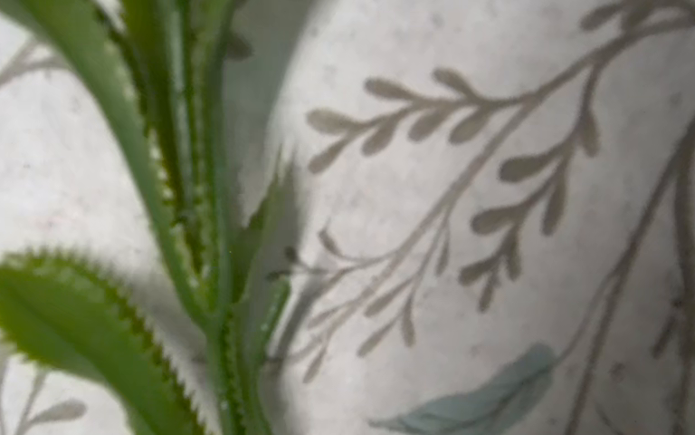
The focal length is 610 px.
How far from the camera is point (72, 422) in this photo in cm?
8.3

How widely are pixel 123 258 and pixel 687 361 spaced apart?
0.081 metres

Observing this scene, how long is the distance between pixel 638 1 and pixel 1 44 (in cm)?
8.3

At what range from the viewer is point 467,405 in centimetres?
8.8

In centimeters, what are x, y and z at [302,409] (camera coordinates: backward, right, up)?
(-8.6, -0.7, -2.6)

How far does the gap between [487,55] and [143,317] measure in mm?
56

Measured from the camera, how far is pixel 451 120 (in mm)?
85

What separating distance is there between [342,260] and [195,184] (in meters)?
0.023

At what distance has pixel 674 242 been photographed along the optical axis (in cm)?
8.9

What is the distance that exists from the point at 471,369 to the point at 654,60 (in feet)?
0.147

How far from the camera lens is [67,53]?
0.075 metres

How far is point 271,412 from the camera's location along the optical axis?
8.5 cm

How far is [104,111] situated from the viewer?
75mm

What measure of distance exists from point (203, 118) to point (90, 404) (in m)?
0.042

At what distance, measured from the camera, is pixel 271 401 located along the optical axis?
85 mm

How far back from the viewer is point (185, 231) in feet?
0.242

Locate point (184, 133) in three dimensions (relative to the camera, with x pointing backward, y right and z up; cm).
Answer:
(-7.3, -2.0, 0.9)

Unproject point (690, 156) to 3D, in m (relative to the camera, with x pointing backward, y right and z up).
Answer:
(-0.088, 0.045, 0.007)
